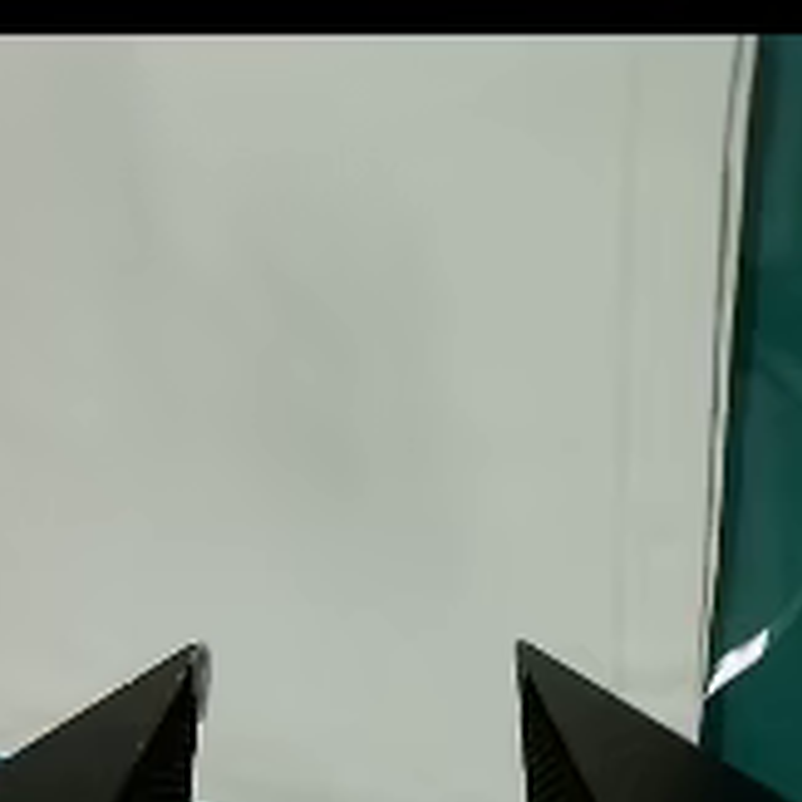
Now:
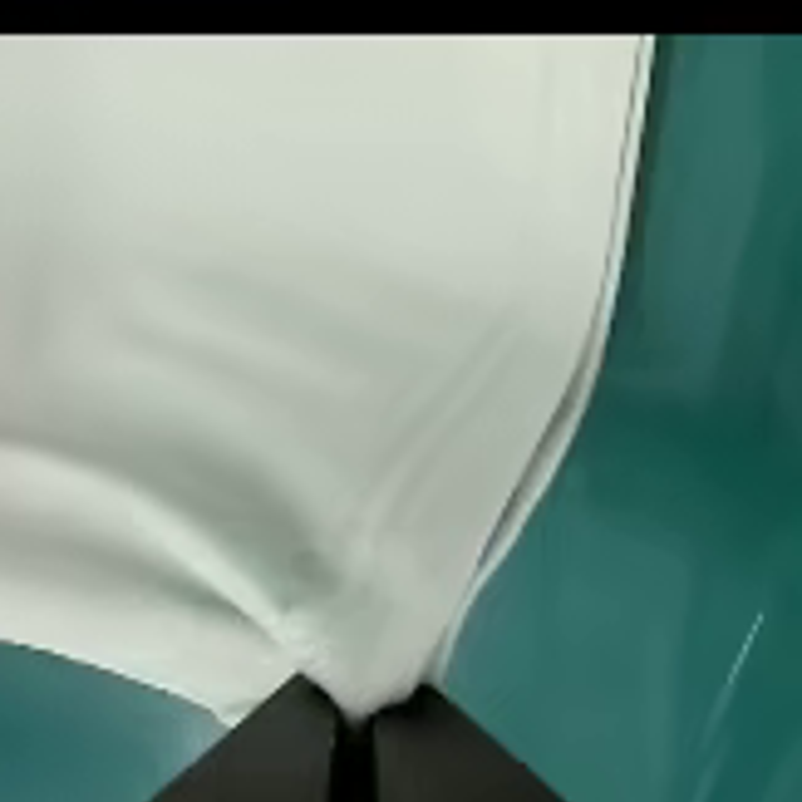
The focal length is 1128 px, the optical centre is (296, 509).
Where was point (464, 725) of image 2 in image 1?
on the gripper
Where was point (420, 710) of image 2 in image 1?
on the gripper
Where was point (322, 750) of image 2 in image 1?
on the gripper
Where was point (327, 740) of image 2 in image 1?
on the gripper
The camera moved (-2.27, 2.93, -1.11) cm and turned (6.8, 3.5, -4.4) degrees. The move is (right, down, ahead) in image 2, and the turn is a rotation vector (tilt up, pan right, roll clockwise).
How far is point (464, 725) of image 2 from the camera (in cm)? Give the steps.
Same point in image 1: it moves with the camera, so can't triangulate
Estimated depth ≈ 13.6 cm
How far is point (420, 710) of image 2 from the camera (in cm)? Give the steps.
Same point in image 1: it moves with the camera, so can't triangulate
Estimated depth ≈ 14.0 cm
